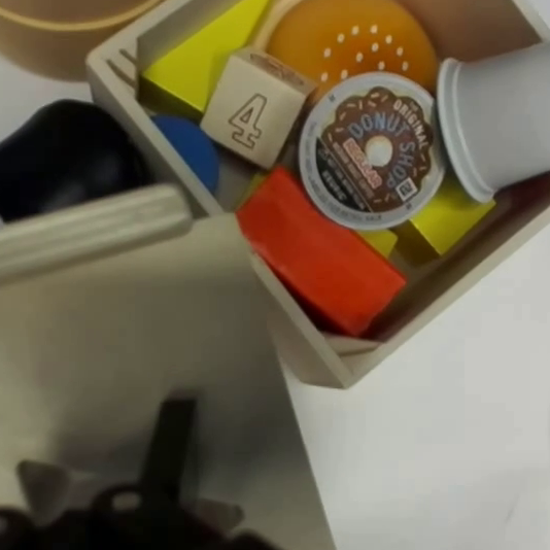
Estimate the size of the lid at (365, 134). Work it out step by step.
Actual size ≈ 4.9 cm
Opposite edges: (356, 76), (382, 228)
Size in pixels = sqrt((382 - 356)^2 + (228 - 76)^2) = 154 px
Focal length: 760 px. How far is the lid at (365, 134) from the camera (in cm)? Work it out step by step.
Distance = focal length * actual size / size in pixels = 760 * 4.9 / 154 = 24.2 cm
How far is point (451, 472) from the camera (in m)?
0.310
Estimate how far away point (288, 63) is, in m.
0.281
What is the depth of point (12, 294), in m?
0.151
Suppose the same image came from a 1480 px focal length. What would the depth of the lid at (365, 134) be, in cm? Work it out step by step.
Distance = focal length * actual size / size in pixels = 1480 * 4.9 / 154 = 47.1 cm
